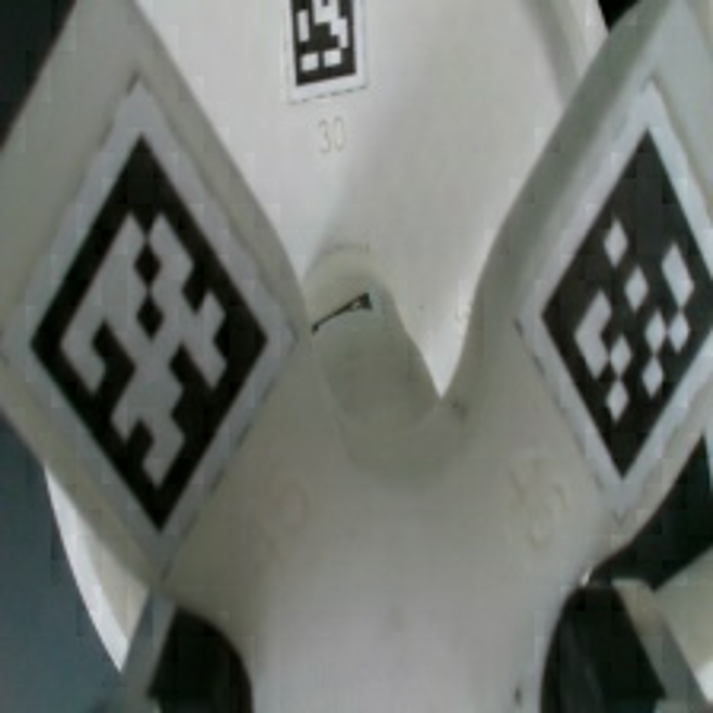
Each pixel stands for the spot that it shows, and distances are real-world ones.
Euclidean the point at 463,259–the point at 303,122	0.06 m
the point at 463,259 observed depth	0.18 m
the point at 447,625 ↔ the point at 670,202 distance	0.04 m
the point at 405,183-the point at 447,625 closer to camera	The point at 447,625
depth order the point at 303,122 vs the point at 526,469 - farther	The point at 303,122
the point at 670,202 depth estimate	0.06 m
